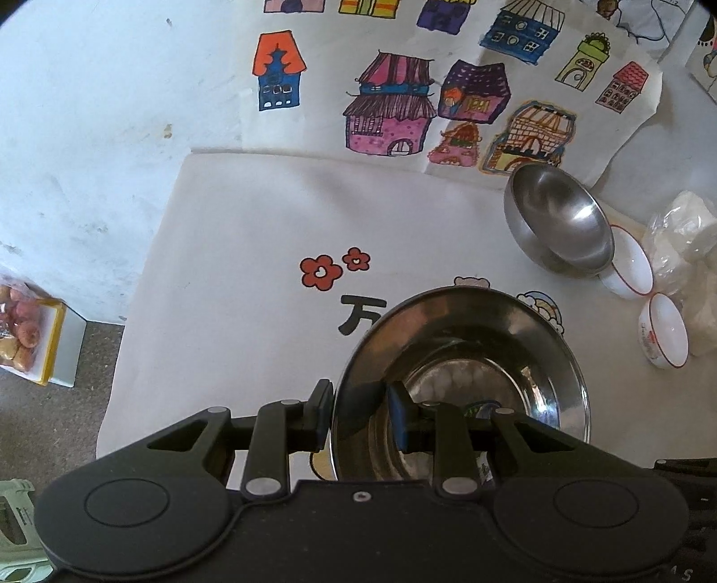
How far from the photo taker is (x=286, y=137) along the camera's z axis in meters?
0.288

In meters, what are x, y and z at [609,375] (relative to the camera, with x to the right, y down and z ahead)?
(0.244, 0.067, 0.259)

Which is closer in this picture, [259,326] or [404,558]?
[404,558]

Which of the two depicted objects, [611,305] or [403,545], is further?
[611,305]

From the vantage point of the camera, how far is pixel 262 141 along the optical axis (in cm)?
29.1

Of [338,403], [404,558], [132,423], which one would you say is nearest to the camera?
[404,558]

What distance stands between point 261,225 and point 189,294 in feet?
0.273

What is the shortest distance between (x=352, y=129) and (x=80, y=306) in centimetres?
88.8

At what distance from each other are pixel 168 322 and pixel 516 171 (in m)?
0.327

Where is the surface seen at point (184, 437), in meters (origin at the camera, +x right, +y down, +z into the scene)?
(-0.050, 0.037, 0.079)

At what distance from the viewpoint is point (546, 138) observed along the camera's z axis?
26.4cm

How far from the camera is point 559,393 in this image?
16.2 centimetres

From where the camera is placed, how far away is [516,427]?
0.085 meters

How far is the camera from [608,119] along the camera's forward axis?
0.221 m

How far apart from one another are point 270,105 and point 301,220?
113 millimetres

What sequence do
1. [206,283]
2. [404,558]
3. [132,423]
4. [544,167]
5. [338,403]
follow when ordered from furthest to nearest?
[544,167] → [206,283] → [132,423] → [338,403] → [404,558]

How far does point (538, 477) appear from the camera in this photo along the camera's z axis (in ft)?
0.185

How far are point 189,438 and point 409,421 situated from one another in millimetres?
66

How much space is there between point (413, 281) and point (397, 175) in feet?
0.395

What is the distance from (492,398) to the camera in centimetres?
16.9

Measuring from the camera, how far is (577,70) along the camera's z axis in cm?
18.6

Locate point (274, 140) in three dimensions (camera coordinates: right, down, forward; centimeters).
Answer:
(-8.6, -16.3, 29.1)

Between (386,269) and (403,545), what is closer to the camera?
(403,545)
